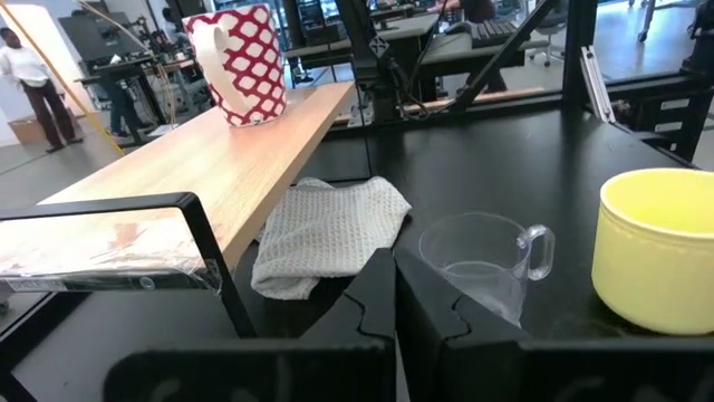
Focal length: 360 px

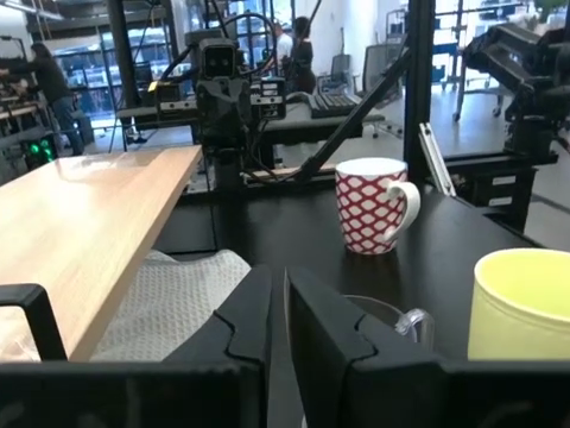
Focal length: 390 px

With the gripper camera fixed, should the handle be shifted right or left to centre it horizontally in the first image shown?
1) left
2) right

2)

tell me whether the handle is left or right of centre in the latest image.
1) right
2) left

1)

